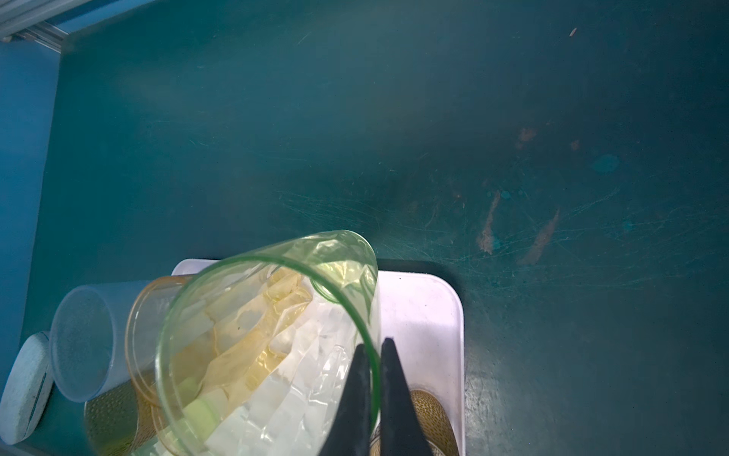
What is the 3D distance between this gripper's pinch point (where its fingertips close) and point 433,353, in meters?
0.19

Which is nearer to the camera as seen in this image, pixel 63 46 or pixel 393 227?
pixel 393 227

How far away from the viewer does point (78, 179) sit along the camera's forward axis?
1.527 feet

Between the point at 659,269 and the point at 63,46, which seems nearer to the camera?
the point at 659,269

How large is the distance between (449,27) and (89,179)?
2.046 feet

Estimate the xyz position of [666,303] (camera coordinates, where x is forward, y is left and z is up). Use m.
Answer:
(0.209, -0.244, -0.072)

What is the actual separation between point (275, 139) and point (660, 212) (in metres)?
0.40

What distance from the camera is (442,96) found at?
28.2cm

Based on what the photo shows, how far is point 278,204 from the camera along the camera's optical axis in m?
0.33

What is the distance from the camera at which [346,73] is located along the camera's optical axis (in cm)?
32.0

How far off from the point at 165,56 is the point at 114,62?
0.13 metres

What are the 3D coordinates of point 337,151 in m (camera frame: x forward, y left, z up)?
(0.314, 0.035, 0.067)

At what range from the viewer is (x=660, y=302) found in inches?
8.26

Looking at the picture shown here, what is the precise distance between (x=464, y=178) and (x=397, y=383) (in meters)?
0.23

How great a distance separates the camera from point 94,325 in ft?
0.73

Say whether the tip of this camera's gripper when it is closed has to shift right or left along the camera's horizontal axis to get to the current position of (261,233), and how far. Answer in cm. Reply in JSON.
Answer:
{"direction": "left", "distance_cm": 13.6}

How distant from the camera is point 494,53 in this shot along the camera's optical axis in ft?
0.89

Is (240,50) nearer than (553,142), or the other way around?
(553,142)

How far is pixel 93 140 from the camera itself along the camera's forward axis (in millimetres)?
464

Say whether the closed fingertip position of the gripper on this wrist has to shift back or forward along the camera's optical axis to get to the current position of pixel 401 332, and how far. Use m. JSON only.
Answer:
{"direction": "forward", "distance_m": 0.172}

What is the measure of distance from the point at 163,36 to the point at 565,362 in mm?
689

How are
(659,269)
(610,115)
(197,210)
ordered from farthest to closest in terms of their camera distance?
(197,210) → (610,115) → (659,269)

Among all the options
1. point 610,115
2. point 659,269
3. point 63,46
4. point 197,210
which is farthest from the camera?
point 63,46

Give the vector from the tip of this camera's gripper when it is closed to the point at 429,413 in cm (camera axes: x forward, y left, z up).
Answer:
(11.4, -5.3, -10.4)

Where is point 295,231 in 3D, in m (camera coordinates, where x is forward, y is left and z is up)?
(0.320, 0.088, -0.025)

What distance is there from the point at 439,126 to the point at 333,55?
0.17 m

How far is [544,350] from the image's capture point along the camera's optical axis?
0.756ft
